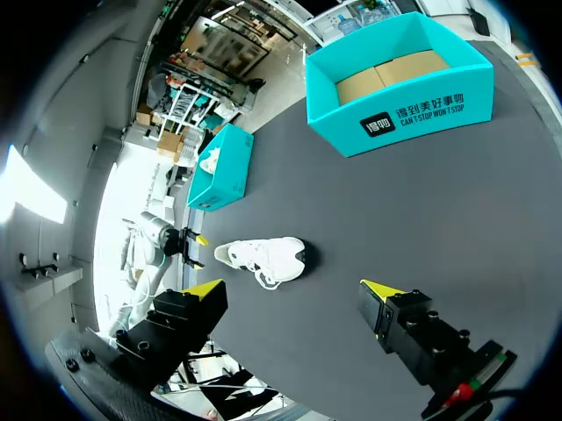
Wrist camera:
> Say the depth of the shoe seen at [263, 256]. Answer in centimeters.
40.8
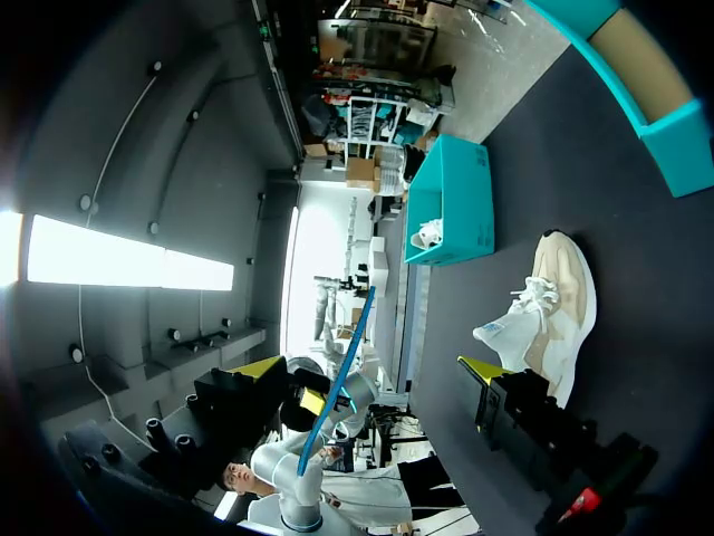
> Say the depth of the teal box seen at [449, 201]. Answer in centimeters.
48.5
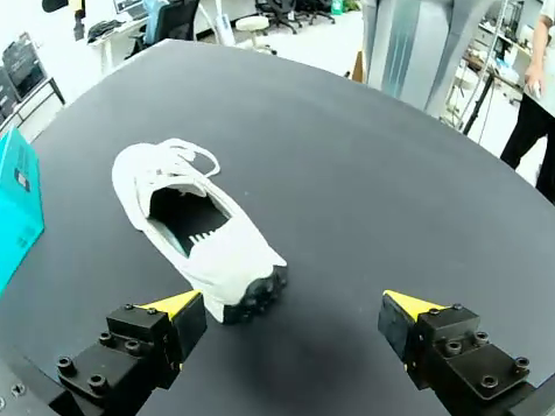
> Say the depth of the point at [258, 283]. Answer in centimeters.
17.1
